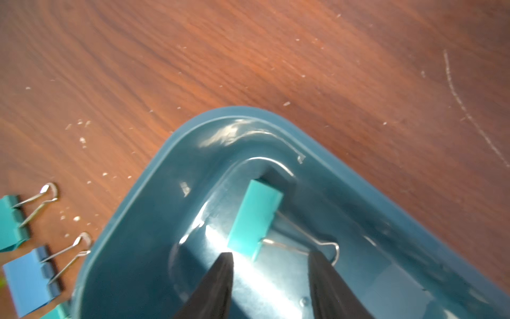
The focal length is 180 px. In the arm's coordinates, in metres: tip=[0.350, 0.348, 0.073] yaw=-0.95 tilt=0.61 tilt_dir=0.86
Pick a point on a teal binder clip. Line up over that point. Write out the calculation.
Teal binder clip: pixel (61, 308)
Where the gripper would land: (275, 237)
Gap right in the image ≈ -0.210 m
Gap up in the image ≈ -0.074 m
Image right, in the arm's axes = (cos(yaw), sin(yaw)) = (cos(-0.95), sin(-0.95)) = (0.582, -0.813)
Image up, in the arm's axes = (-sin(yaw), cos(yaw)) = (0.813, 0.582)
Move = gap right × image right + gap up × image up = -0.210 × (0.582, -0.813) + (-0.074) × (0.813, 0.582) = (-0.182, 0.128) m
New position = tip + move = (0.350, 0.348) + (-0.182, 0.128) = (0.168, 0.476) m
Distance to move = √((-0.182)² + 0.128²) = 0.223 m
Already lined up (within 0.02 m)? 0.223 ≥ 0.02, so no
